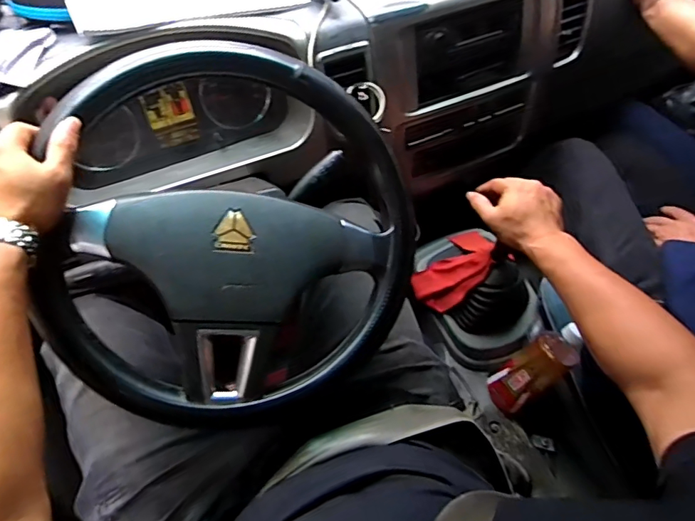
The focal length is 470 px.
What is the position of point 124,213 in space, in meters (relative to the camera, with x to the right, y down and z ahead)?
(-0.224, -0.048, 0.466)

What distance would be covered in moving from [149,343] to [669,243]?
784 millimetres

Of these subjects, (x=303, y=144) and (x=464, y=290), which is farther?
(x=464, y=290)

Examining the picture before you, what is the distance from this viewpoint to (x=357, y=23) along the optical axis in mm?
626

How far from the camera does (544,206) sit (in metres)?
0.65

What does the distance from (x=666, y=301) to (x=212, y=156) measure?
27.21 inches

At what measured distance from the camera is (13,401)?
1.124ft

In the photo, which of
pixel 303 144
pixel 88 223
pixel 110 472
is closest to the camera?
pixel 88 223

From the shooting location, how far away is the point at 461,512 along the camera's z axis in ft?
1.19

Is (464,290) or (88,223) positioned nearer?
(88,223)

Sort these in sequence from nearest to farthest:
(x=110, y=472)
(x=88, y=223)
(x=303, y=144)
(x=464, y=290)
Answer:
(x=88, y=223)
(x=110, y=472)
(x=303, y=144)
(x=464, y=290)

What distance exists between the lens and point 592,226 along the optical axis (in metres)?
0.78

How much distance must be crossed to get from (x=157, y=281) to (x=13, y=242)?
0.12 m

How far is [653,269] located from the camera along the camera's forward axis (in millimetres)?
703

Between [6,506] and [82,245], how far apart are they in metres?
0.24

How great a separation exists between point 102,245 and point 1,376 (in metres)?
0.16

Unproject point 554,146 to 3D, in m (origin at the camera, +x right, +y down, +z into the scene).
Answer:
(0.381, -0.210, 0.882)

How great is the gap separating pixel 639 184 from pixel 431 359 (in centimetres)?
57.0

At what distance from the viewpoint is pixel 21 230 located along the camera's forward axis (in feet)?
1.31

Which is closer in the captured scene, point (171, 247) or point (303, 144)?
point (171, 247)

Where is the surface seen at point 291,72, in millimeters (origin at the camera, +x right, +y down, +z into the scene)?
(-63, -211, 527)

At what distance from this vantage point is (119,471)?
540 millimetres

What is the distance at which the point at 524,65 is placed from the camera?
773 mm
